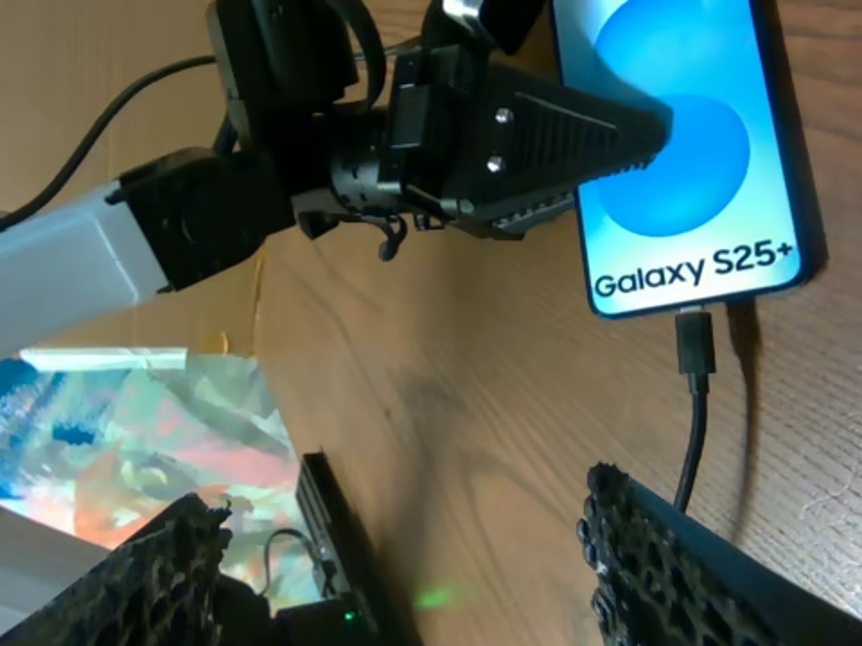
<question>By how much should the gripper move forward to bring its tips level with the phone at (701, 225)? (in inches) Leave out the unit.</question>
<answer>5.5</answer>
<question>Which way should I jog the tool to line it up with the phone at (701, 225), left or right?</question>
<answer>right</answer>
